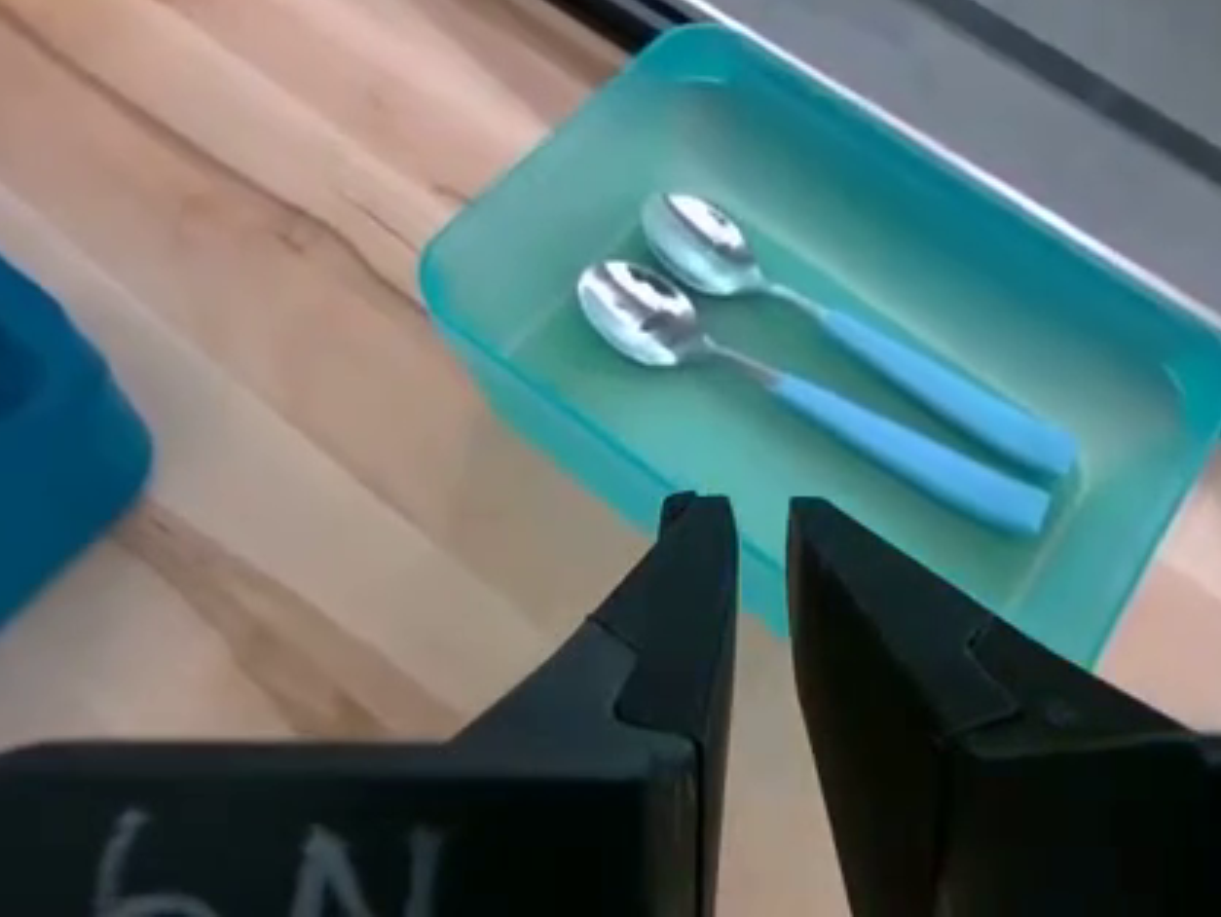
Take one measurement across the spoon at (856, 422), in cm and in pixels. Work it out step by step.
True size ≈ 15.4 cm
Edges: (578, 284), (1043, 516)
Size in pixels = √((1043 - 578)² + (516 - 284)²) = 520 px
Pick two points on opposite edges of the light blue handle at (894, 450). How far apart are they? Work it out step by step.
True size ≈ 8.6 cm
Edges: (774, 394), (1041, 519)
Size in pixels = √((1041 - 774)² + (519 - 394)²) = 295 px
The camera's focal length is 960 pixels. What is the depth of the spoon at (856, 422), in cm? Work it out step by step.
Depth = focal length · true size / size in pixels = 960 · 15.4 / 520 = 28.4 cm
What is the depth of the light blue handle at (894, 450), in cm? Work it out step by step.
Depth = focal length · true size / size in pixels = 960 · 8.6 / 295 = 28.0 cm
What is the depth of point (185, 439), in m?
0.279
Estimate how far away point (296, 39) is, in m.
0.350
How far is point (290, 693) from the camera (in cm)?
25.1
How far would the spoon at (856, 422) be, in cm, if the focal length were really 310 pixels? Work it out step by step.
Depth = focal length · true size / size in pixels = 310 · 15.4 / 520 = 9.2 cm
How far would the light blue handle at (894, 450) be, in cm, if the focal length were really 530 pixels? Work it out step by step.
Depth = focal length · true size / size in pixels = 530 · 8.6 / 295 = 15.5 cm
